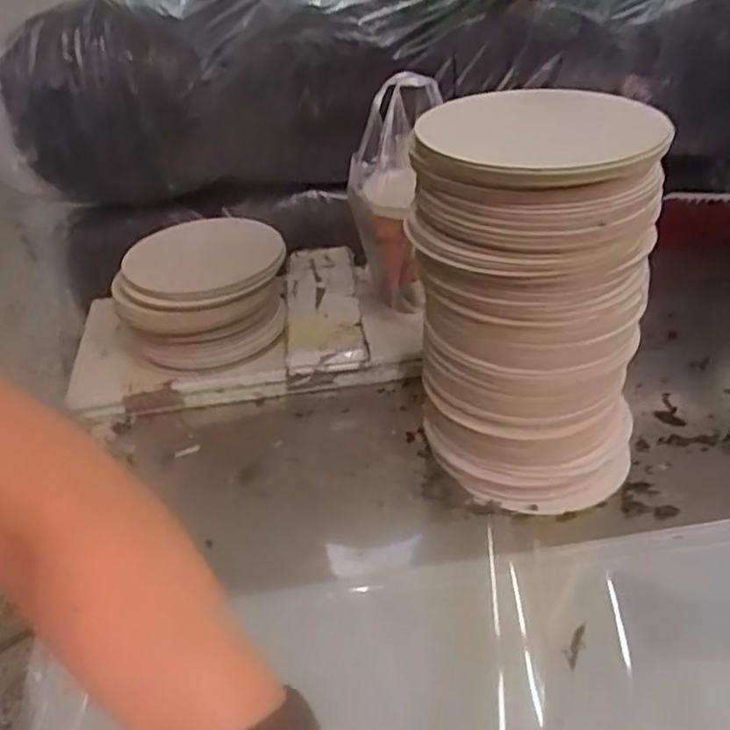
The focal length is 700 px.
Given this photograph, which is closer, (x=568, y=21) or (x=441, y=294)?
(x=441, y=294)

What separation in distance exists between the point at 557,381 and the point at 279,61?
0.369 m

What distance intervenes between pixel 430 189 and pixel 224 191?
1.235ft

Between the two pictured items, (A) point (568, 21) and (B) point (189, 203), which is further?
(B) point (189, 203)

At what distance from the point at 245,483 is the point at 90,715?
188 millimetres

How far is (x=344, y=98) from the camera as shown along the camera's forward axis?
0.641 meters

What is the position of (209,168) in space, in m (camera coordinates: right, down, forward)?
(-0.157, -0.198, 0.706)

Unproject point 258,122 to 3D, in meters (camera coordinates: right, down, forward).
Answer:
(-0.102, -0.232, 0.671)

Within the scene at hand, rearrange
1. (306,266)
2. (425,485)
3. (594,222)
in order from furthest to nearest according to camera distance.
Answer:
(306,266) > (425,485) > (594,222)

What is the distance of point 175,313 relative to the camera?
0.593 metres

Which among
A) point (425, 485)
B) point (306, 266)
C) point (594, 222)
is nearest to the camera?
point (594, 222)

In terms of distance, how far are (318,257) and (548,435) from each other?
0.352 m

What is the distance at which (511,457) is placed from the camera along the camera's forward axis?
1.641ft

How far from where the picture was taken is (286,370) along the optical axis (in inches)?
24.90

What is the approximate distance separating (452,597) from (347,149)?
1.474 feet

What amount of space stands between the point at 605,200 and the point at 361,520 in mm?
282

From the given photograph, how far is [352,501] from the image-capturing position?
538 millimetres

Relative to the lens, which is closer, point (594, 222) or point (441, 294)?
point (594, 222)

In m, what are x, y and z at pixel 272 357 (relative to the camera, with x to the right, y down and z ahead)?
(-0.085, -0.007, 0.640)

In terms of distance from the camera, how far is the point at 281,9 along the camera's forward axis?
0.647 m

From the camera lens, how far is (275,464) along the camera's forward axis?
575 millimetres

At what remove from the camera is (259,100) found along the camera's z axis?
25.44 inches

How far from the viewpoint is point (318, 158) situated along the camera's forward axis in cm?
72.1
